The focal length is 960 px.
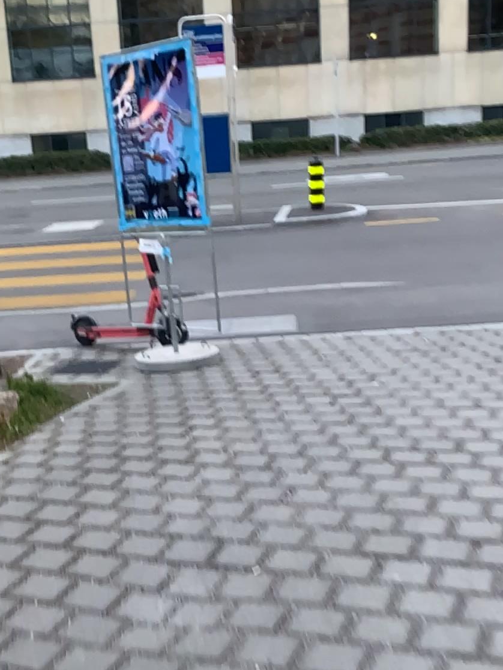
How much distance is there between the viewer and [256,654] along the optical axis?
2828mm

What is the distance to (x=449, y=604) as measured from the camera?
3.06 meters

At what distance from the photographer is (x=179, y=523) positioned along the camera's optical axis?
3.86 meters

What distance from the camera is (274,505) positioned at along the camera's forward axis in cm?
400

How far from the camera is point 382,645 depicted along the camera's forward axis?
2.84 m

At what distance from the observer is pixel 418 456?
4470 mm

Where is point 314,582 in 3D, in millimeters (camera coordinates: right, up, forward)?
(213, -841, 3277)

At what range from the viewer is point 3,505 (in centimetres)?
411

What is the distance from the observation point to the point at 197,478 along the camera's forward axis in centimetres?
437

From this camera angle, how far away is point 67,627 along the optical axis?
120 inches
